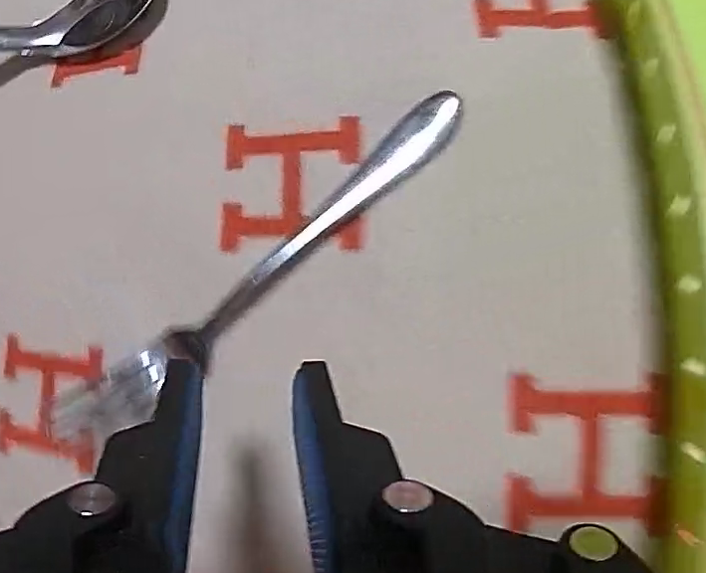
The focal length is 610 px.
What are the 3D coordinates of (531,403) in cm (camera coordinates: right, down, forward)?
(5.0, 3.2, 16.2)

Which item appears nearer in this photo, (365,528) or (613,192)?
(365,528)

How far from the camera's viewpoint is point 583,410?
0.16m

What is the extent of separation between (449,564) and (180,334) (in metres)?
0.14

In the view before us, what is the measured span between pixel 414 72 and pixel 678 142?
0.09 m

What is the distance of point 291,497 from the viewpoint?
0.17 meters

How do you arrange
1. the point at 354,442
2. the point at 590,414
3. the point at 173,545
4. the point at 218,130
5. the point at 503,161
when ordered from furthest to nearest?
the point at 218,130 > the point at 503,161 > the point at 590,414 > the point at 354,442 > the point at 173,545

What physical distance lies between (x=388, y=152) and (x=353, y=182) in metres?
0.01

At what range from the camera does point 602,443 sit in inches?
6.13

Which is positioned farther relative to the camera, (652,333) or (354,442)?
(652,333)

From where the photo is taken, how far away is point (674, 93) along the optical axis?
13.1 centimetres

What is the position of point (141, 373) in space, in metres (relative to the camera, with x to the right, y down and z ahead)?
(-0.067, 0.029, 0.188)

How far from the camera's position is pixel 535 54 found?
0.18 meters

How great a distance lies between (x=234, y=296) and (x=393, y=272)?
5.0 centimetres

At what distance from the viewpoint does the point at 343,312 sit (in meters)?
0.18

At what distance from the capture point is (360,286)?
0.18 meters

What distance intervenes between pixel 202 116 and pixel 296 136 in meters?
0.04

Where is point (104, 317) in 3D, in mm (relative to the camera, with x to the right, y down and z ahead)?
(-84, 12, 196)

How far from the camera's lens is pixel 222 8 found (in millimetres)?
215

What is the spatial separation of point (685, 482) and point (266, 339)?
127 millimetres

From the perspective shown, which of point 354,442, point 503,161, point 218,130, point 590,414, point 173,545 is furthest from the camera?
point 218,130

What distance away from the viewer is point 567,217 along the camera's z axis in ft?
0.56
